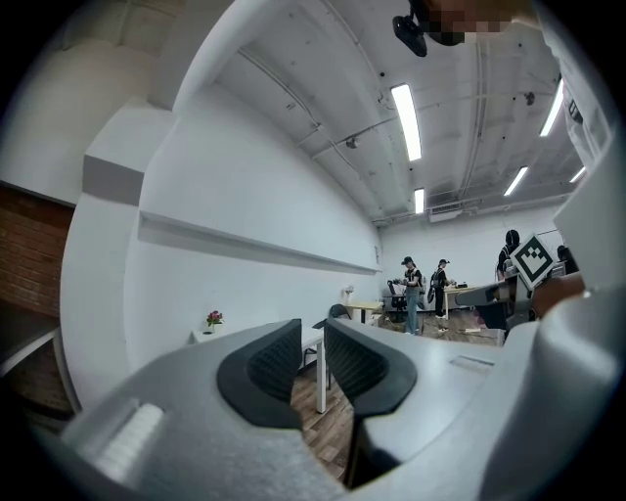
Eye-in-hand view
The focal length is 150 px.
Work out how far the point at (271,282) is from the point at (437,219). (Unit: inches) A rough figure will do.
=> around 207 inches
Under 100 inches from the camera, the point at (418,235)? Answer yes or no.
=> no
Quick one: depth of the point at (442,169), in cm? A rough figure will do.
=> around 256 centimeters
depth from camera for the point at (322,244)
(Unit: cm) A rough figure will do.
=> around 201 centimeters
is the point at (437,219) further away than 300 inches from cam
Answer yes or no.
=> no
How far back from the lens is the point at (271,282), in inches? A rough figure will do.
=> around 57 inches
